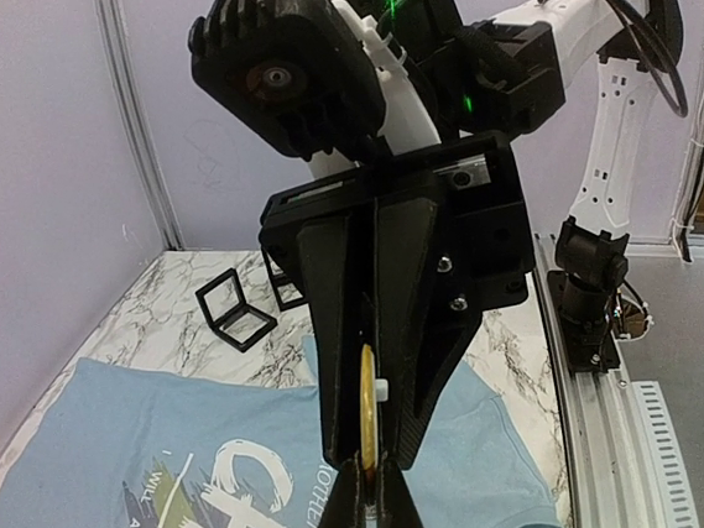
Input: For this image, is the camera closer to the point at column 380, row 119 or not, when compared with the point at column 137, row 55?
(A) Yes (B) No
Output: (A) Yes
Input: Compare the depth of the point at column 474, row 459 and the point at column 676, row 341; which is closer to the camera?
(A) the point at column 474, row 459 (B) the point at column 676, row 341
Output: (A) the point at column 474, row 459
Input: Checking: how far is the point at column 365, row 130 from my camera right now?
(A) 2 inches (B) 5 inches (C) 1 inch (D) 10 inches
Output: (B) 5 inches
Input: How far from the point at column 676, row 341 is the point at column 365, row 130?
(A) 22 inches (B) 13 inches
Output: (A) 22 inches
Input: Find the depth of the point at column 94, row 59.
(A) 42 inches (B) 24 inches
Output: (B) 24 inches
